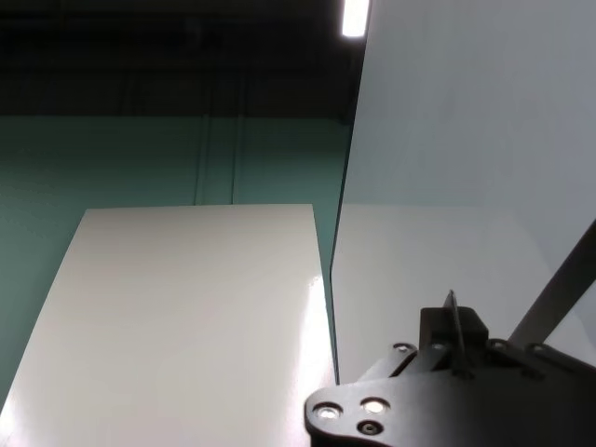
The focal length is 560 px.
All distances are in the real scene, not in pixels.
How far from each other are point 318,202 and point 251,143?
39.0 cm

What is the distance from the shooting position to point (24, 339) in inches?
65.35

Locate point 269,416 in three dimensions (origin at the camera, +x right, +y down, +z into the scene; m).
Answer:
(-0.087, 0.439, 1.340)

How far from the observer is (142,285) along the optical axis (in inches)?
65.94

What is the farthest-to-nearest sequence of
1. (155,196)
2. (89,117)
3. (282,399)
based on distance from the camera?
(89,117) > (155,196) > (282,399)

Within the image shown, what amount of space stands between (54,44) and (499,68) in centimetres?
252.9

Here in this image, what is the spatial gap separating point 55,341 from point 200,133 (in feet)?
3.396

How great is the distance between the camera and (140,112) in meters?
2.316

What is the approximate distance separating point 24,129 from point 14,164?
0.191 m

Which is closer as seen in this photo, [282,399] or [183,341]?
[282,399]

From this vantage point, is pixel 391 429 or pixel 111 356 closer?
pixel 391 429

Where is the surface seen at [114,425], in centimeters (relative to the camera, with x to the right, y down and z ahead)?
(-44.7, 45.0, 132.0)

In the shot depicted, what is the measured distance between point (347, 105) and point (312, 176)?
0.406 meters

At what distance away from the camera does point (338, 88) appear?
2.420 meters

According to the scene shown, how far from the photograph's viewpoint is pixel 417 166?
15.90 inches

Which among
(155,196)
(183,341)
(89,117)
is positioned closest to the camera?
(183,341)

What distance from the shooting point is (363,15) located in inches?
70.46

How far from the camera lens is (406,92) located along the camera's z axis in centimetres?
43.8

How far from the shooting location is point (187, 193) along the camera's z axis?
6.764ft

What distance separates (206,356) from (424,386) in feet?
4.654

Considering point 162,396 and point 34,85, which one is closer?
point 162,396

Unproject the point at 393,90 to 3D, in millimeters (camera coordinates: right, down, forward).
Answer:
(75, -121, 486)

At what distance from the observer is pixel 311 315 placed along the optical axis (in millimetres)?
1593
